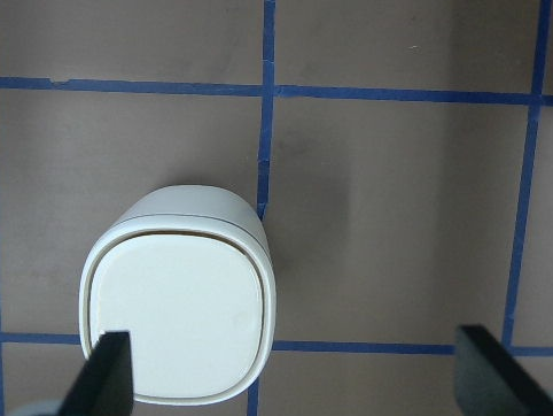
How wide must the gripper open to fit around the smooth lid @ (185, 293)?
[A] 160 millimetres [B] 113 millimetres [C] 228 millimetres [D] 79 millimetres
B
